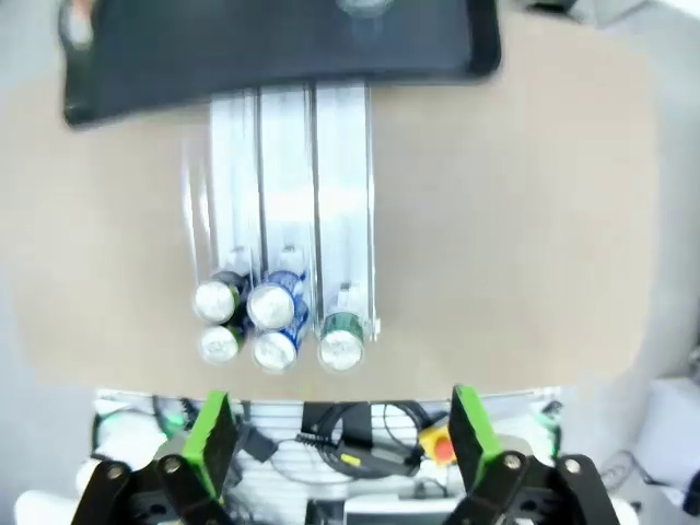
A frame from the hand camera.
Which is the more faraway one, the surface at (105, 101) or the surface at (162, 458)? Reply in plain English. I think the surface at (105, 101).
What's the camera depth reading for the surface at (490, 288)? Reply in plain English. Approximately 21.9 inches.
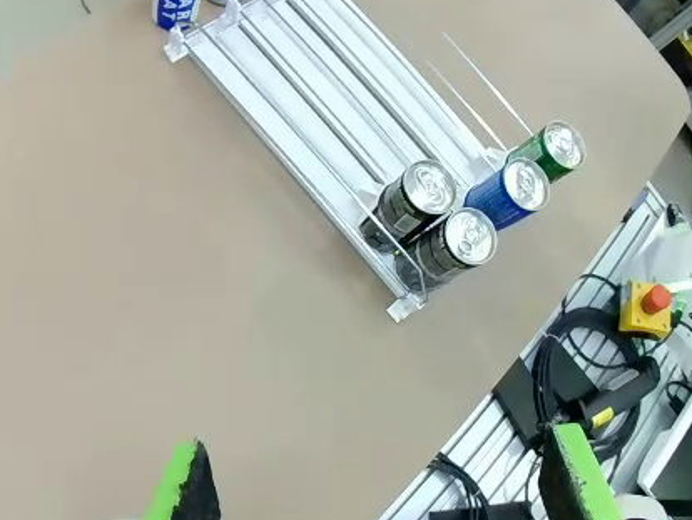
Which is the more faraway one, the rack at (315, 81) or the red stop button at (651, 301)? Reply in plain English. I think the red stop button.
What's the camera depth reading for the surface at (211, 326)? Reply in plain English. Approximately 21.5 inches.
